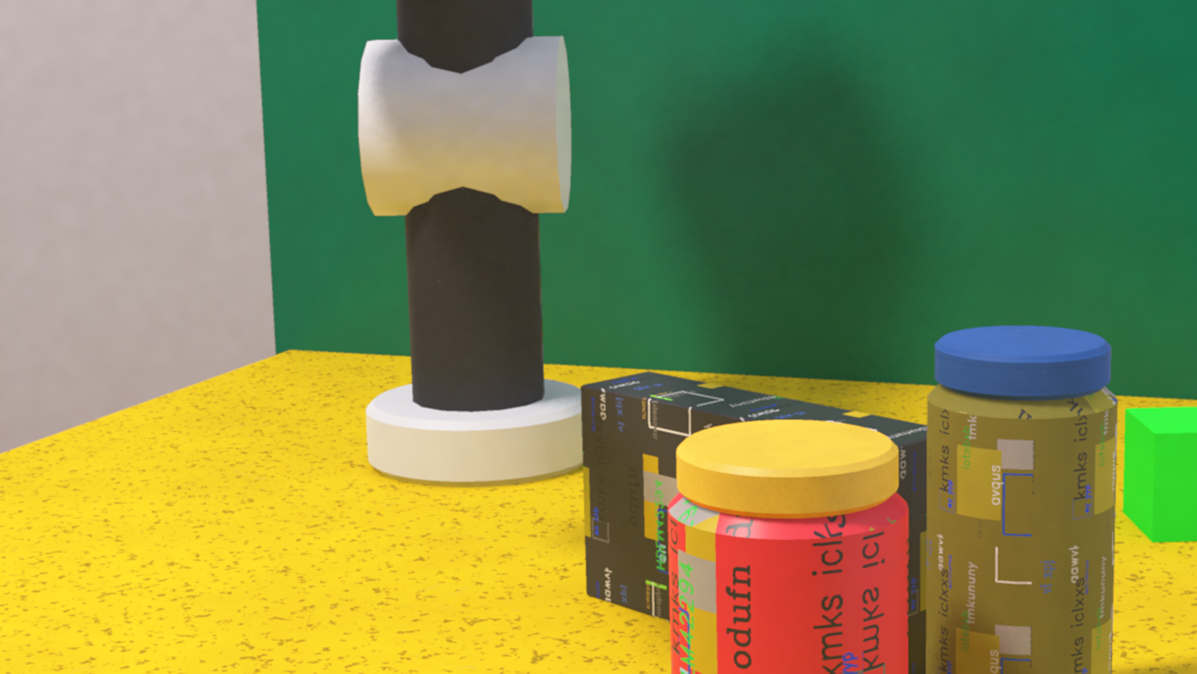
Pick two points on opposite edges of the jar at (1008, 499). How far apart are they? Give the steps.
Real size ≈ 6.2 cm
Edges: (927, 499), (1115, 500)
Apparent size = √((1115 − 927)² + (500 − 499)²) = 188 px
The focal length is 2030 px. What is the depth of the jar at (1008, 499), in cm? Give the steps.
Depth = focal length × real size / apparent size = 2030 × 6.2 / 188 = 66.9 cm
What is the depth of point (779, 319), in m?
1.300
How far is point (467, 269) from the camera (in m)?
1.054
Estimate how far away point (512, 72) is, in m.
1.035
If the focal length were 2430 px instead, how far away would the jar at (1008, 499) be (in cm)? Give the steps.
Depth = focal length × real size / apparent size = 2430 × 6.2 / 188 = 80.1 cm
